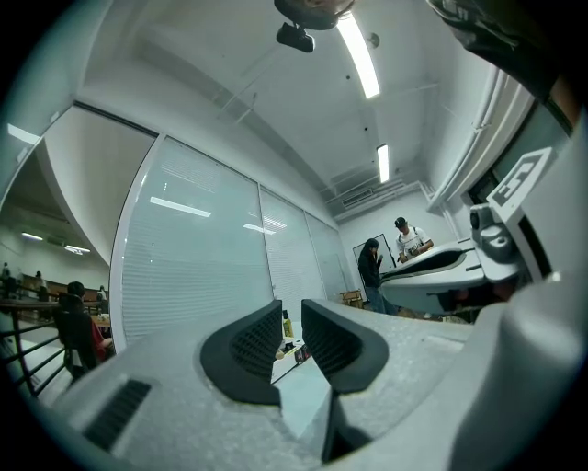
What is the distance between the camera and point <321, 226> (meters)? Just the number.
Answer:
2.69
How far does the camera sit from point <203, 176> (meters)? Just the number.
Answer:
0.95
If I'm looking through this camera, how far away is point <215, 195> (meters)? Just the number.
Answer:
1.00
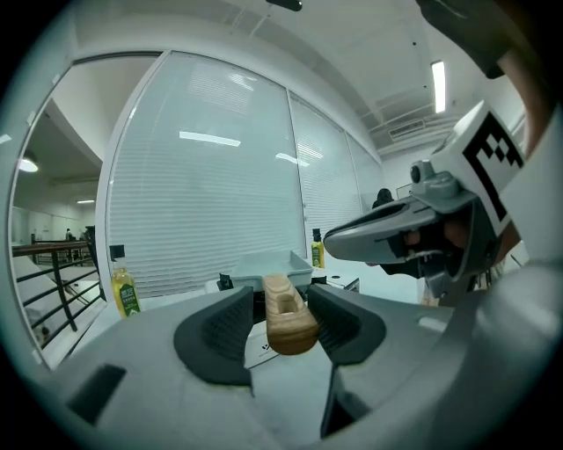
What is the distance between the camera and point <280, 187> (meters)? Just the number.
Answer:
0.81
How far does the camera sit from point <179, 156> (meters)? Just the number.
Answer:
0.49
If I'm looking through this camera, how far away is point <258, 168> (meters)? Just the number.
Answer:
0.73
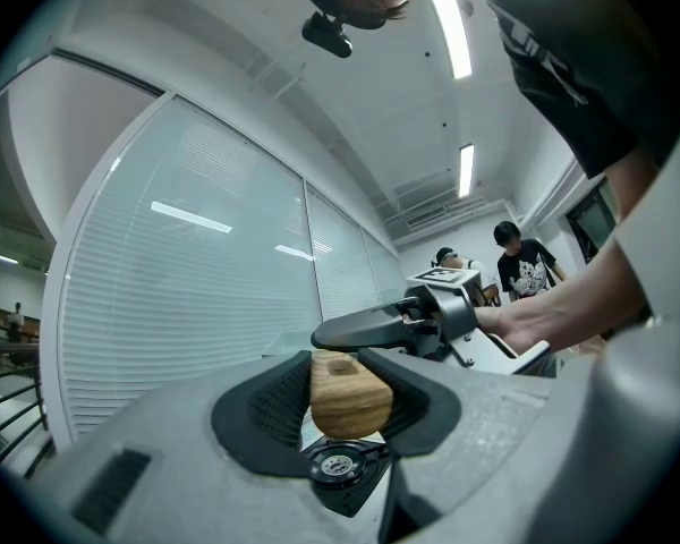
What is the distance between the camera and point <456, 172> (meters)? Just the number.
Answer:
2.42
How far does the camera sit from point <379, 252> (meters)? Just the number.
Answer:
2.35
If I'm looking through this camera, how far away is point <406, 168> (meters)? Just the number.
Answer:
2.28
